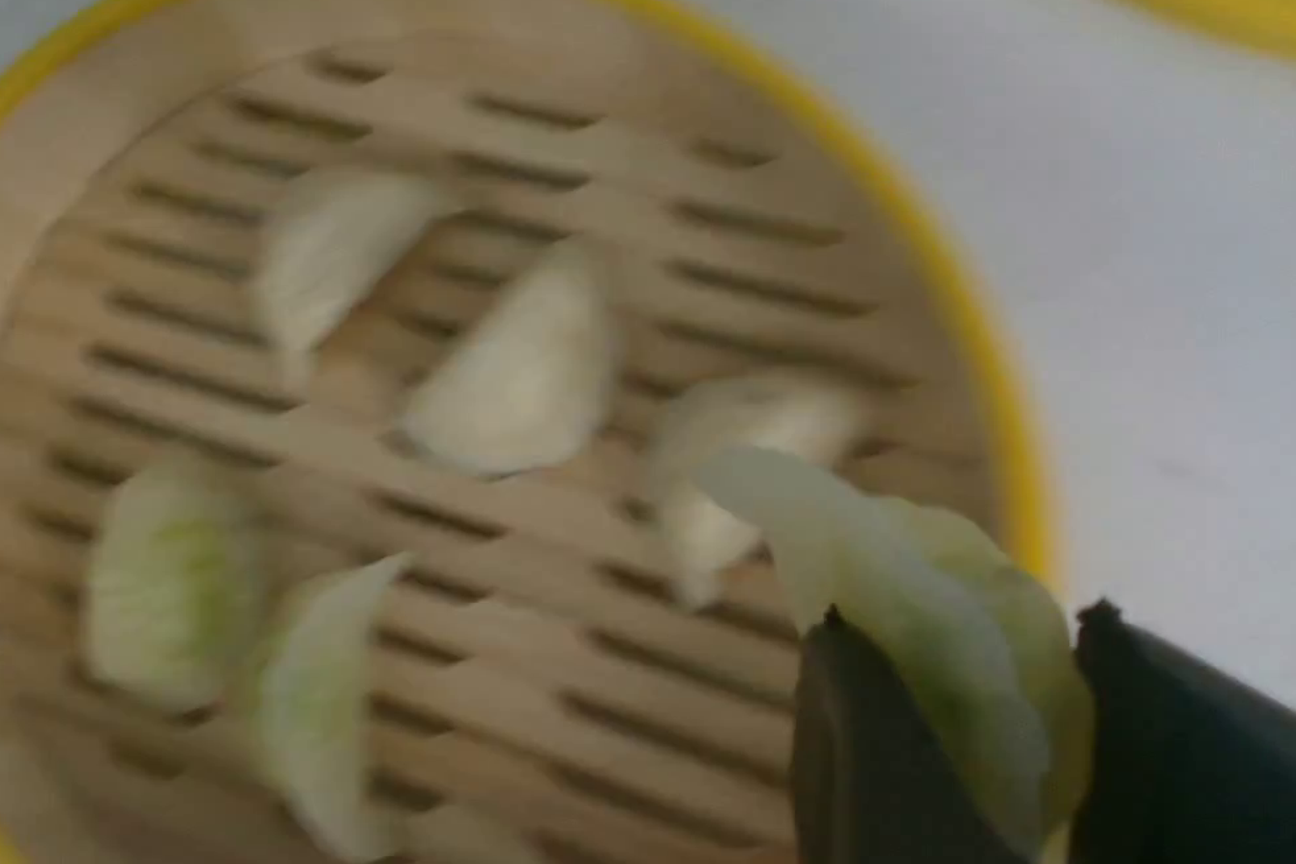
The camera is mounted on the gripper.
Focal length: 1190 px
object width the pale green dumpling located at (177, 578)	4 centimetres
camera depth of the pale green dumpling located at (177, 578)	23 centimetres
